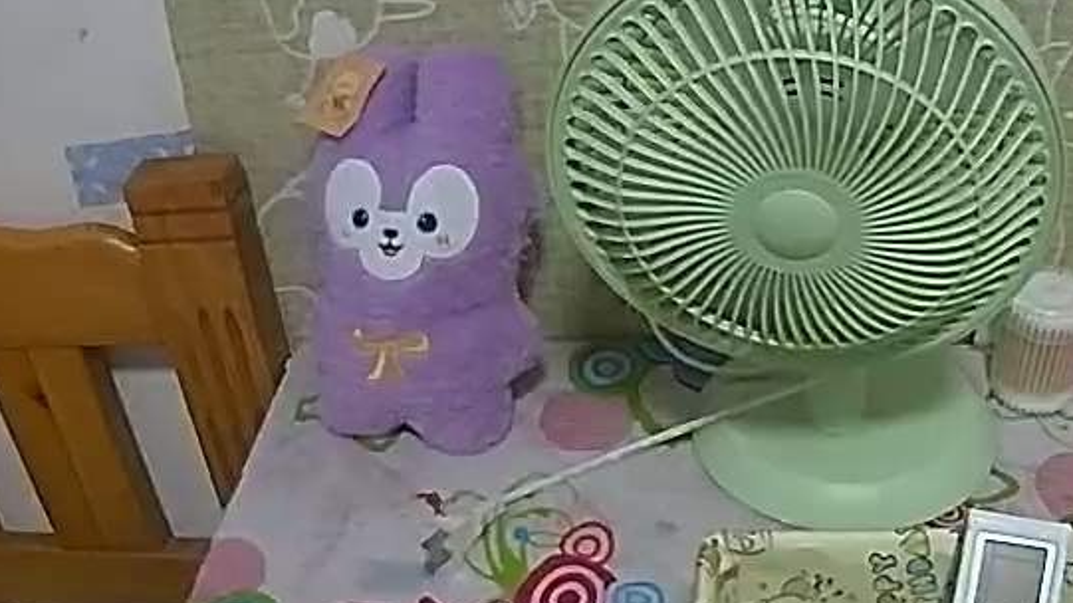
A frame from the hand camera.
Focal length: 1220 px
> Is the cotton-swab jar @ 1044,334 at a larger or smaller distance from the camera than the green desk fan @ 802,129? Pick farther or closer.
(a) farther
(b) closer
a
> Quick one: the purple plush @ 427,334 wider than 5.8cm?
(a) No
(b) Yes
b
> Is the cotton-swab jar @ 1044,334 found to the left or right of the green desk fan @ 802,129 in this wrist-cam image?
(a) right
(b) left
a
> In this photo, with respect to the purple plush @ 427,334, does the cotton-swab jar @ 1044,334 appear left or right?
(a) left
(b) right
b
